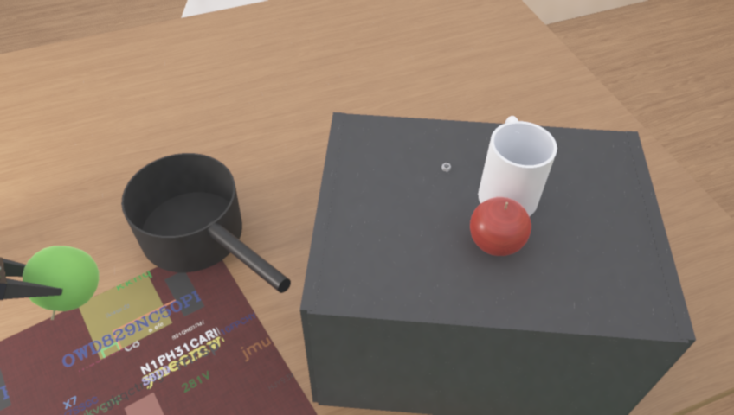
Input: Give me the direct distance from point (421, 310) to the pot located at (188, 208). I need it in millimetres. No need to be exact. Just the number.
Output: 543
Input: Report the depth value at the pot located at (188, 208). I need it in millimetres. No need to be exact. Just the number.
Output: 1046
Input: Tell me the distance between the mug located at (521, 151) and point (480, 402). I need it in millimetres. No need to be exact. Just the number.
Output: 320
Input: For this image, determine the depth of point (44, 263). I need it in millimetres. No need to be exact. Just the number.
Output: 558
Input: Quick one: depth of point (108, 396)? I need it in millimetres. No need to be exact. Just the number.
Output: 844
